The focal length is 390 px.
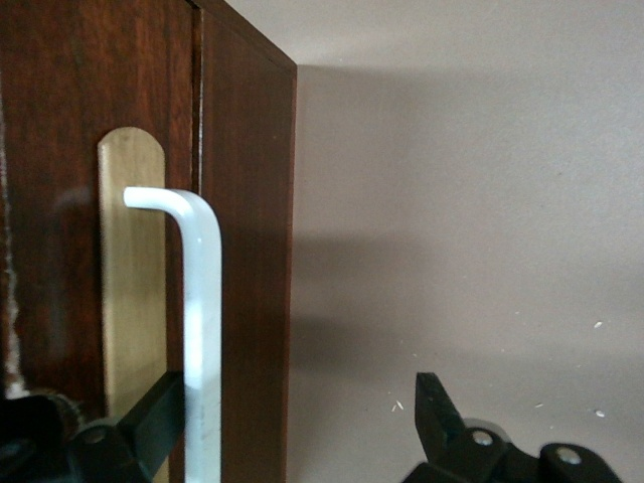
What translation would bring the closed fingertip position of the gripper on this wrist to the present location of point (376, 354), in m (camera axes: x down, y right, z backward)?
(0.014, 0.046, -0.108)

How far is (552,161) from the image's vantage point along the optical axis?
226 mm

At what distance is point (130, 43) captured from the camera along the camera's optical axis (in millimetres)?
138

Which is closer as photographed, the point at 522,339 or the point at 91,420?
the point at 91,420

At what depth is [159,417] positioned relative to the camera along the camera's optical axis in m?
0.126

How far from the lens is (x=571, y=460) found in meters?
0.094

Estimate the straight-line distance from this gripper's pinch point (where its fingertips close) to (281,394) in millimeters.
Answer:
134

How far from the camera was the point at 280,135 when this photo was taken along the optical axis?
0.254 m

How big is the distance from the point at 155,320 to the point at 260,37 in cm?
16.6

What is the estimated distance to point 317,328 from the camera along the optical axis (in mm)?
286

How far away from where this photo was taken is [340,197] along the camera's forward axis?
27.1 cm

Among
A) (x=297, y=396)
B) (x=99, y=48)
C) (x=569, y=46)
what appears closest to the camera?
(x=99, y=48)

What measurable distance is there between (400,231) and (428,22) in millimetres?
132

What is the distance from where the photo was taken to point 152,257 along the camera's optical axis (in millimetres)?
150

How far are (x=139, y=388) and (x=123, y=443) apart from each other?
49 millimetres

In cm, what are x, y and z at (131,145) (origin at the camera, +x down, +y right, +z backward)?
(-3.6, -7.0, -14.0)

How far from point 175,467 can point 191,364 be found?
0.059 m

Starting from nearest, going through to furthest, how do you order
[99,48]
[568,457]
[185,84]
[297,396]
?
[568,457], [99,48], [185,84], [297,396]

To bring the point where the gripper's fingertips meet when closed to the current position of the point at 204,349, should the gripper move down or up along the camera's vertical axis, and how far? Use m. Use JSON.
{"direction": "up", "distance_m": 0.026}

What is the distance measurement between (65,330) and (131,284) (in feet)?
0.083

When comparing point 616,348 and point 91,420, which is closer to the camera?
point 91,420

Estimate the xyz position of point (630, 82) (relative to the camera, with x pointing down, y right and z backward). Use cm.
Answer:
(-8.9, 16.6, -21.1)

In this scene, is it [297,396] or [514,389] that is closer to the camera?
[514,389]

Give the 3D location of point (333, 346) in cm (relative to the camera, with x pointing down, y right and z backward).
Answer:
(7.3, 0.6, -28.3)

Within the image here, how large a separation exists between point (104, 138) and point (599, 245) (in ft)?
0.828

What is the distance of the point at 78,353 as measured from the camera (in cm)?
12.9

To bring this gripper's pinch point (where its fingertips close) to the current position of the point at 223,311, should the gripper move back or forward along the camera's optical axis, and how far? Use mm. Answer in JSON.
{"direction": "forward", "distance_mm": 40}
